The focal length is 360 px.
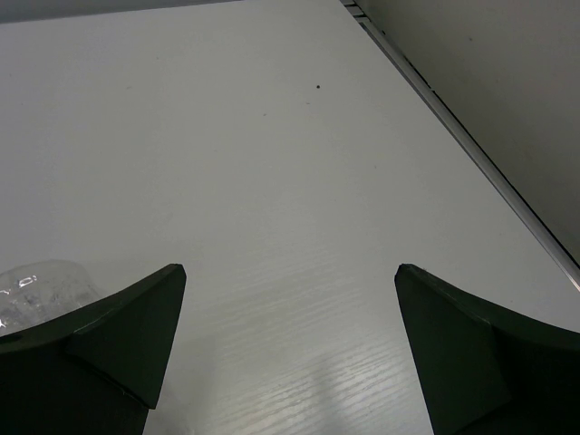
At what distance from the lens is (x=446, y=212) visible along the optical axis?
30.1cm

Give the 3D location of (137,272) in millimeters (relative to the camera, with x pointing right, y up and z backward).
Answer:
(-111, -35, -246)

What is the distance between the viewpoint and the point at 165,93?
0.349 m

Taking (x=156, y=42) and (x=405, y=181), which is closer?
(x=405, y=181)

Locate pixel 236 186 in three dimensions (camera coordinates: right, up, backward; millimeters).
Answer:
(-49, 30, -296)

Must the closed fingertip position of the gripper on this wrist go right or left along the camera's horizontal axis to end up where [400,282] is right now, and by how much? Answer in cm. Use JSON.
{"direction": "right", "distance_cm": 4.6}

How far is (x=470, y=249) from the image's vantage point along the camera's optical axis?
0.928ft

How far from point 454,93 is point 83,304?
0.440 m

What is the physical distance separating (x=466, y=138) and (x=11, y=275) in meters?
0.424

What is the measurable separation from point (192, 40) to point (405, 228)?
318 mm

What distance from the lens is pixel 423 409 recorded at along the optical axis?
8.51 inches

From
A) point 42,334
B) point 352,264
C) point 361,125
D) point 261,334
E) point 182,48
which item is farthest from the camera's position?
point 182,48

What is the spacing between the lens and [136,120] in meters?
0.326

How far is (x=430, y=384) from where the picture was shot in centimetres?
11.5

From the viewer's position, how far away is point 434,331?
0.111 m

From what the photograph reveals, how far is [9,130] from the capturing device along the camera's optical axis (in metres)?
0.306

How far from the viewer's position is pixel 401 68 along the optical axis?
0.441 meters

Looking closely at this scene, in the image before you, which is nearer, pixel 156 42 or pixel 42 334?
pixel 42 334

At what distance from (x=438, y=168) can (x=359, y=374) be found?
0.202m

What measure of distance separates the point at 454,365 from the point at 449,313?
0.047ft

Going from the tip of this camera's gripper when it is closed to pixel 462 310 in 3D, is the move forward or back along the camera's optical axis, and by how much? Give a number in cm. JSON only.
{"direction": "back", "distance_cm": 5.6}

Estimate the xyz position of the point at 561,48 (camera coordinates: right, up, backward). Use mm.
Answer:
(234, 153, -311)

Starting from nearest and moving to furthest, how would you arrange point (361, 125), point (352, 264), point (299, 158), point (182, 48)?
1. point (352, 264)
2. point (299, 158)
3. point (361, 125)
4. point (182, 48)

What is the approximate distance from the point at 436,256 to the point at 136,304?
9.18 inches

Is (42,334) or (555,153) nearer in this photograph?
(42,334)

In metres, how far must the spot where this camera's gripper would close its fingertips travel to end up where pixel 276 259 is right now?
0.114

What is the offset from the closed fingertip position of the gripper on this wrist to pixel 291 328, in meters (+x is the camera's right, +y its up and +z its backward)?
(-0.001, -0.049, -0.087)
